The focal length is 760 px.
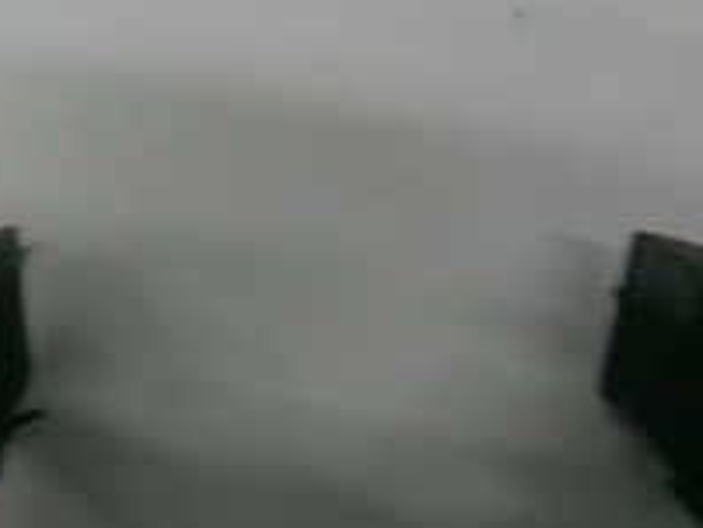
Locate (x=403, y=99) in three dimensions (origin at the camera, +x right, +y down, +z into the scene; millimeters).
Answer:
(10, -32, 152)

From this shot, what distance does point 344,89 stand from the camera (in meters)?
0.151

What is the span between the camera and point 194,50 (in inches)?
5.93

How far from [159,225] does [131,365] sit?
0.086ft

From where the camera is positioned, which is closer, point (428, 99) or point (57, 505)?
point (57, 505)

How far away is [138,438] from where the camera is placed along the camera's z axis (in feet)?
0.398

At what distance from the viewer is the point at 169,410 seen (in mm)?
124

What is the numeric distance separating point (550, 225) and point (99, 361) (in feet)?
0.277

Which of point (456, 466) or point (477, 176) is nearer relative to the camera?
point (456, 466)

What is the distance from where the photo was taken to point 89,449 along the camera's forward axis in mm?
120

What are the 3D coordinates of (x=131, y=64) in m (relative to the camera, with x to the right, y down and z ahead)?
(-0.044, -0.040, 0.148)

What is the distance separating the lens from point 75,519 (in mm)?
115

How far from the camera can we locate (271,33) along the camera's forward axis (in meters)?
0.154

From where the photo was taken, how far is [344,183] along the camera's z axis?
14.3 cm

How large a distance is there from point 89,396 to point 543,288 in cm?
8.1

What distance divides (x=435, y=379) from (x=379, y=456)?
0.016 m

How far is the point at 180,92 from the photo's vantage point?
0.146 meters

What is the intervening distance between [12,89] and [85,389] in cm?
6.3

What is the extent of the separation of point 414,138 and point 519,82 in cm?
2.6

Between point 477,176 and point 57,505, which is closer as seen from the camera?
point 57,505

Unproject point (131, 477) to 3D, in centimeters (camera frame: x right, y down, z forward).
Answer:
(-3.5, 3.4, 11.9)
